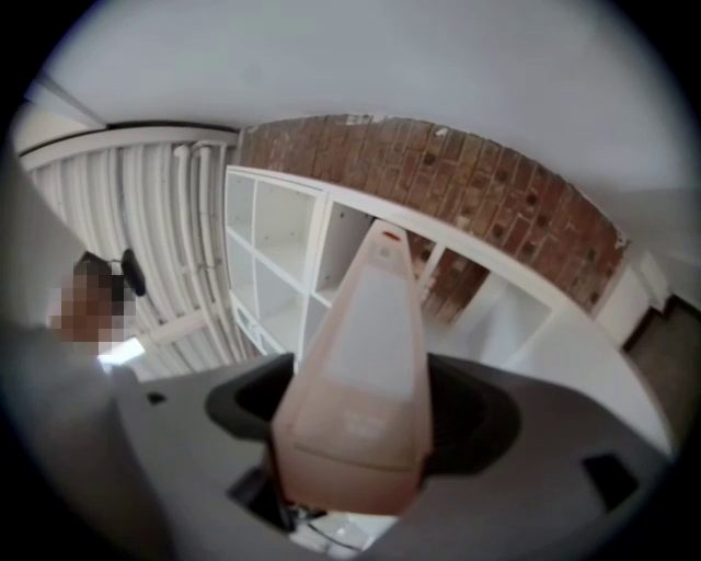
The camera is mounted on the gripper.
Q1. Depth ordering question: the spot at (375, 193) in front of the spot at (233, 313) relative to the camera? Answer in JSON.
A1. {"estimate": true}

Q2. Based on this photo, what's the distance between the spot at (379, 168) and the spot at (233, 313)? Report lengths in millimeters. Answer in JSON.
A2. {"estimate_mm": 2011}

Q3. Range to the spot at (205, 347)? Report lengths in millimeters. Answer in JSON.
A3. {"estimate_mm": 1823}

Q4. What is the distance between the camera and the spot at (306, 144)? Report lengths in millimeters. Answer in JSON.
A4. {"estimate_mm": 659}

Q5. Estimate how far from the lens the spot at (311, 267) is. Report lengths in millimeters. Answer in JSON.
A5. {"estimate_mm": 426}

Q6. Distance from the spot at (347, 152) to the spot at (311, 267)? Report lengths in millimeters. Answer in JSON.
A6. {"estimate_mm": 511}

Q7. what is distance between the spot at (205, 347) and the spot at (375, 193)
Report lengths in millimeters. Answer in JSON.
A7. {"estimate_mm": 2897}

